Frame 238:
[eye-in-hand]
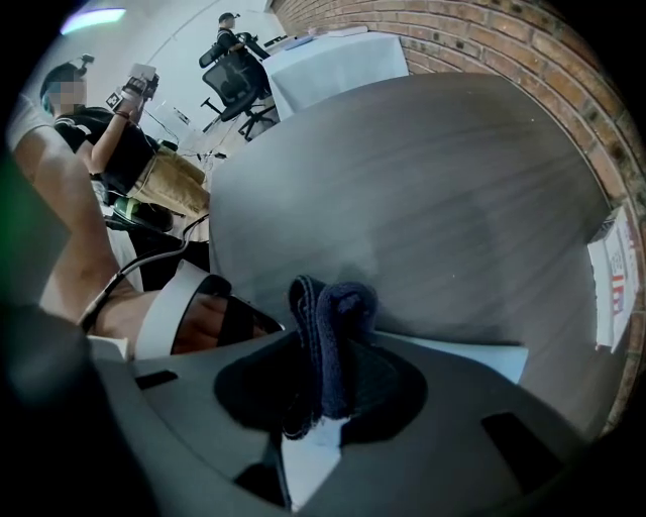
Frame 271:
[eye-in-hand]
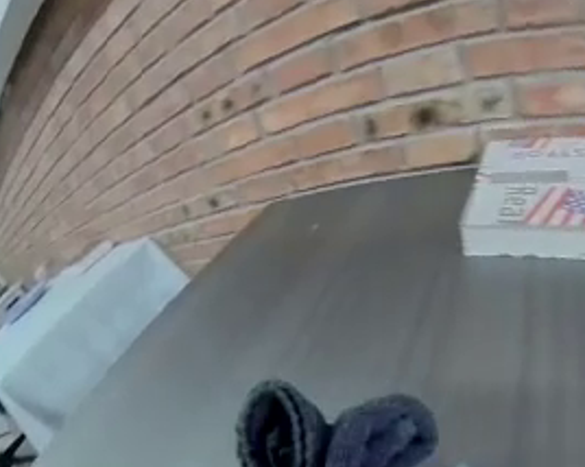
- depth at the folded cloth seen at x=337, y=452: 81 mm
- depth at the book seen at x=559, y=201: 259 mm
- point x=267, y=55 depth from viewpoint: 560 mm
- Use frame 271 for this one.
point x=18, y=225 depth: 1656 mm
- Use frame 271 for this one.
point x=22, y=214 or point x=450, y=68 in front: point x=450, y=68
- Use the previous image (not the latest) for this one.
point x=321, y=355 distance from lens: 87 mm
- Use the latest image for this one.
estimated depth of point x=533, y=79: 382 mm
